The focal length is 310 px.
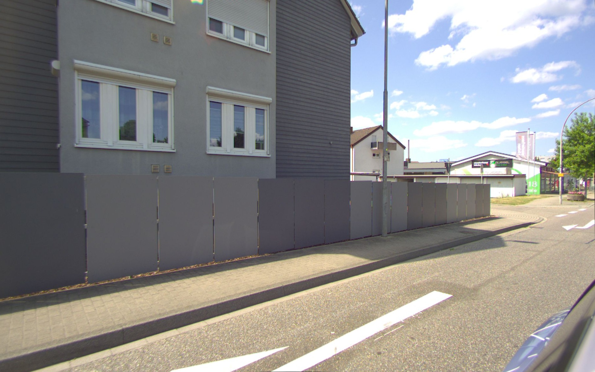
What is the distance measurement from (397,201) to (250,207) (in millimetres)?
4995

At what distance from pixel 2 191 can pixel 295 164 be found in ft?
24.9

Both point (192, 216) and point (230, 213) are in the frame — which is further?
point (230, 213)

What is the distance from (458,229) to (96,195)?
980 cm

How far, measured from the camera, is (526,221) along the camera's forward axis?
1243 cm

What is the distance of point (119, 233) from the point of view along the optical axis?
14.2 ft

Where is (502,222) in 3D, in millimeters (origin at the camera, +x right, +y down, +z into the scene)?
(7963, 1463, 11704)

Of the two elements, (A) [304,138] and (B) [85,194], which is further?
(A) [304,138]

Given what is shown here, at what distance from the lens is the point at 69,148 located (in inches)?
217

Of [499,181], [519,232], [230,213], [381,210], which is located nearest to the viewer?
[230,213]

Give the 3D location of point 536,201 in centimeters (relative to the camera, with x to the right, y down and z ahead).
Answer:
(1937, 147, 2448)

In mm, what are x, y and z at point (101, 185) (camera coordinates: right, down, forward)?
(-2597, 42, 4167)

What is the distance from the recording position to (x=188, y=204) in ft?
16.2

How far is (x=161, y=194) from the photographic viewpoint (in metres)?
4.67

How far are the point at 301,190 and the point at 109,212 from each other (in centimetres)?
353

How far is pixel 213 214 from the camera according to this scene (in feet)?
17.1

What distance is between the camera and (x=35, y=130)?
6.13 meters

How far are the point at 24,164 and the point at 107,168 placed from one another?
175 cm

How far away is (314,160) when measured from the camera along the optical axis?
10.8m

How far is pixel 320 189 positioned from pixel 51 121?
577cm

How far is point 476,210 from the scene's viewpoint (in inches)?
497

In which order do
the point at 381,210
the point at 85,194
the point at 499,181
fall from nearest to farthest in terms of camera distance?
the point at 85,194 < the point at 381,210 < the point at 499,181

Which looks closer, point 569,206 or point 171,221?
point 171,221
